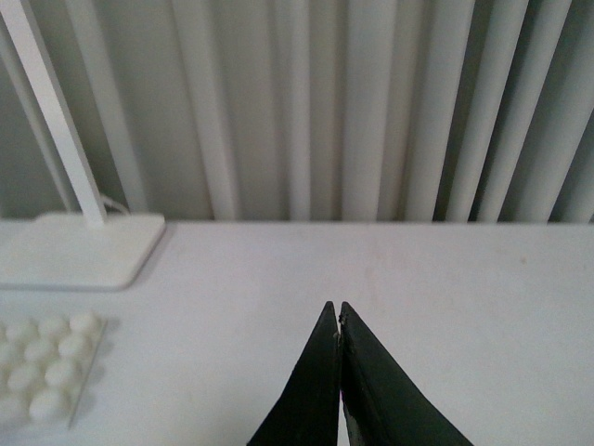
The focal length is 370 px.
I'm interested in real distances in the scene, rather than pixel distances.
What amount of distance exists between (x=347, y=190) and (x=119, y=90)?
1.257 feet

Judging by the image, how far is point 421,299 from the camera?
1.460ft

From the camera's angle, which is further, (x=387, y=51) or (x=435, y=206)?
(x=435, y=206)

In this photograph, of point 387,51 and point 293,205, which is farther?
point 293,205

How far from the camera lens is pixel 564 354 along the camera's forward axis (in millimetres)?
372

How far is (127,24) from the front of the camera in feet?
1.651

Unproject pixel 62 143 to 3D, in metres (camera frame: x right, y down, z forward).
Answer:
(-0.309, -0.111, 0.483)

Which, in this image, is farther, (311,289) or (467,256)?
(467,256)

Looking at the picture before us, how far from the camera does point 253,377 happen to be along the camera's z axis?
0.357 metres

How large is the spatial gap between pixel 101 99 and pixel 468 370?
0.587m

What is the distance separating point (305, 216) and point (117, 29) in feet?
1.279

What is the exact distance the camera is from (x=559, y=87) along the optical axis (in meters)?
0.505

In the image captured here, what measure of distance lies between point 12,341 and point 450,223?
590 millimetres

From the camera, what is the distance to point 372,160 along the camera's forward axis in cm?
56.5

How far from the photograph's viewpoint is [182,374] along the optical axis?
36.0 centimetres

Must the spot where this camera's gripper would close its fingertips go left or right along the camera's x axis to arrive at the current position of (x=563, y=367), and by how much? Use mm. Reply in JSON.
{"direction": "right", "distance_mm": 253}

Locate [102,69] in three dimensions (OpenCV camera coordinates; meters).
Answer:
(-0.274, -0.223, 0.515)

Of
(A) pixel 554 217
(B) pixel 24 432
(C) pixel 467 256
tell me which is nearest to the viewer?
(B) pixel 24 432

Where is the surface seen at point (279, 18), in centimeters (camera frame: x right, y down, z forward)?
(-2.3, -27.5, 48.2)

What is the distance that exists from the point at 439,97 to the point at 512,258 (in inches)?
9.69

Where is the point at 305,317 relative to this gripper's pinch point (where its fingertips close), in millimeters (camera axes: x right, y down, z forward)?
(2, 81, 325)

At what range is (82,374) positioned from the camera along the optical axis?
0.359 m

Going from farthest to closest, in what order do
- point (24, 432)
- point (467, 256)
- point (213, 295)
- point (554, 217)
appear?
1. point (554, 217)
2. point (467, 256)
3. point (213, 295)
4. point (24, 432)

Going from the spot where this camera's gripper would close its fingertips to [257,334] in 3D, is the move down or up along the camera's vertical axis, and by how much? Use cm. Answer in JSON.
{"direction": "down", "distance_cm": 9.5}

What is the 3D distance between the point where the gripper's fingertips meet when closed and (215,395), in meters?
0.287

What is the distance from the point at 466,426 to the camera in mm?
310

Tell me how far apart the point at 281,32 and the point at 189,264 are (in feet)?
1.113
